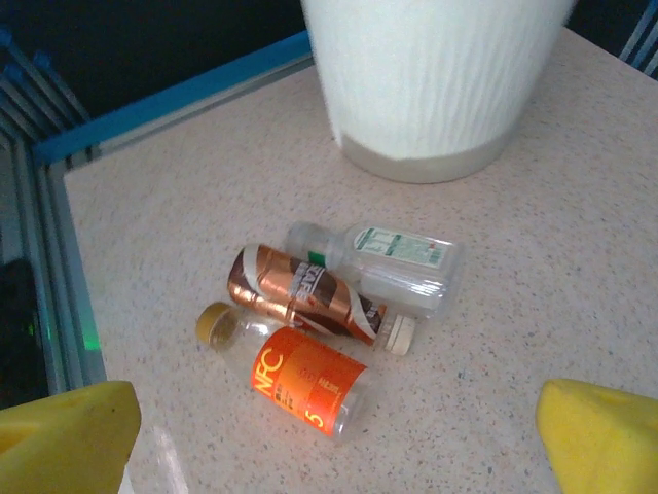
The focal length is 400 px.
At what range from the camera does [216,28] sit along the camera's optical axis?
579mm

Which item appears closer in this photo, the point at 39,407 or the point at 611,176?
the point at 39,407

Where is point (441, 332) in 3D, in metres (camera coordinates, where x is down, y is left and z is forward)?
(0.073, -0.099, 0.359)

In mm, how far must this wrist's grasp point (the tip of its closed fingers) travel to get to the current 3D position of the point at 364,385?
212

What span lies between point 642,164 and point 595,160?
0.045 meters

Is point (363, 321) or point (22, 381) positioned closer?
point (363, 321)

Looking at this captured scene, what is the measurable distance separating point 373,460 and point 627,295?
0.267 m

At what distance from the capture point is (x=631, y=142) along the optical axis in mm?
445

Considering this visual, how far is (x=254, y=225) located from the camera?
443 millimetres

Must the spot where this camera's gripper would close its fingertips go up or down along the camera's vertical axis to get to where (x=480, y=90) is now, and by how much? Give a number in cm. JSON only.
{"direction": "up", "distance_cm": 16.9}

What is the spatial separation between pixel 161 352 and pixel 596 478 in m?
0.373

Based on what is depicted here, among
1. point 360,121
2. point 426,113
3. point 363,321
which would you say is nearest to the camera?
point 363,321

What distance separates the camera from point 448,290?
31.8 cm

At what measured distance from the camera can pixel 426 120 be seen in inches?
14.26

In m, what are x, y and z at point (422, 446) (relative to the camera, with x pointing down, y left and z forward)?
(0.153, -0.072, 0.314)

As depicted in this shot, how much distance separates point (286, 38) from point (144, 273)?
0.441 meters

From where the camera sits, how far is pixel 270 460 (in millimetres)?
320

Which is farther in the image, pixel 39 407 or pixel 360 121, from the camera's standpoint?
pixel 360 121

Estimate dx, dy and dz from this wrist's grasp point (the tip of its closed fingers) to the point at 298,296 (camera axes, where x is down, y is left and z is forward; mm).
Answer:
(3, 28, 240)

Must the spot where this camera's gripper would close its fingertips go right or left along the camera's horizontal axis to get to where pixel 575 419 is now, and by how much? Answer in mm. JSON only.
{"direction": "right", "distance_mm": 48}

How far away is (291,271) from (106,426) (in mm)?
259

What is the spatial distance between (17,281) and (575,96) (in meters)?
0.681

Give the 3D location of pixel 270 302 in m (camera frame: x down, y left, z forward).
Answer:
(0.043, 0.050, 0.340)

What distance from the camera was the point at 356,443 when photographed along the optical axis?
32.1cm

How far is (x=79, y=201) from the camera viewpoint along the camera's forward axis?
0.492 meters

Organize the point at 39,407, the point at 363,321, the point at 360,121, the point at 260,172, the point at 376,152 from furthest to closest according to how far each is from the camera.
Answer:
1. the point at 260,172
2. the point at 376,152
3. the point at 360,121
4. the point at 363,321
5. the point at 39,407

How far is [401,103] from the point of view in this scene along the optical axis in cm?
34.9
